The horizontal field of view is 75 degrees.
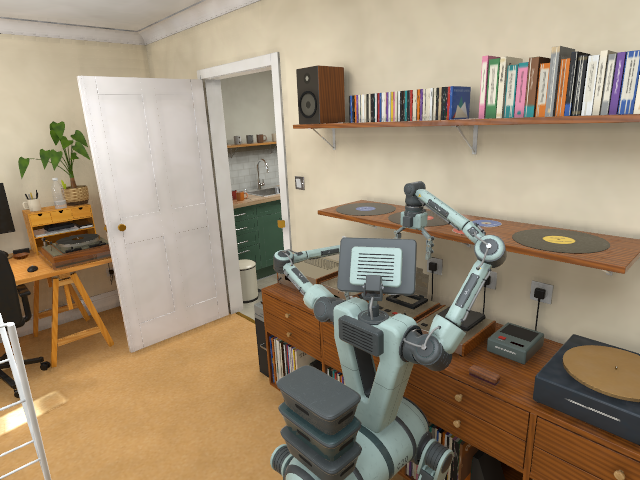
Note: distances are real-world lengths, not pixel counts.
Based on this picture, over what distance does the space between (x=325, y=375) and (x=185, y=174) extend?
2446mm

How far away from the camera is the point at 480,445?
152.6cm

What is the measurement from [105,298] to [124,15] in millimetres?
2481

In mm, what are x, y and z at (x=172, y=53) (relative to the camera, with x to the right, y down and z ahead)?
(-1249, -1579, 3527)

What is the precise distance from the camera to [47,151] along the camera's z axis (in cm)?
326.3

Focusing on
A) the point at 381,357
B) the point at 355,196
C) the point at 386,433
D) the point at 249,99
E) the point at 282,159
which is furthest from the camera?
the point at 249,99

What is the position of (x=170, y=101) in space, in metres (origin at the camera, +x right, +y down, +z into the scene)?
(-1.111, -1.029, 3.094)

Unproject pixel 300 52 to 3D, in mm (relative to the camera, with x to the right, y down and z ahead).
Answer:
(-114, -1093, 2427)

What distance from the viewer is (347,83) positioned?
2224 mm

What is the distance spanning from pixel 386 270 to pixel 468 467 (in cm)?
96.4

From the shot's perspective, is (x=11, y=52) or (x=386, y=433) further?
(x=11, y=52)

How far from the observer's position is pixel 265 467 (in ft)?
6.933

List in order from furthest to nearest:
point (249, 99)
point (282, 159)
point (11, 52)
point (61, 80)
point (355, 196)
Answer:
point (249, 99)
point (61, 80)
point (11, 52)
point (282, 159)
point (355, 196)

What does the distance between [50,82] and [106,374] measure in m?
2.391

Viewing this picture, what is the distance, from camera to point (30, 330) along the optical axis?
360.7 cm

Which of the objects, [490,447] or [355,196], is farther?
[355,196]

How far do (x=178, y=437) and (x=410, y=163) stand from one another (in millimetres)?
1958

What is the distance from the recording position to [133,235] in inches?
121.05

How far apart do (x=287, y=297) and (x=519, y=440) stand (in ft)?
4.144

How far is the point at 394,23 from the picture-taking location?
1942 millimetres

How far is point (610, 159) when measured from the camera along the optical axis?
1450mm

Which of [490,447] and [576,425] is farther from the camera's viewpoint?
[490,447]

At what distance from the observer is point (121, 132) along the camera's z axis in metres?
2.900
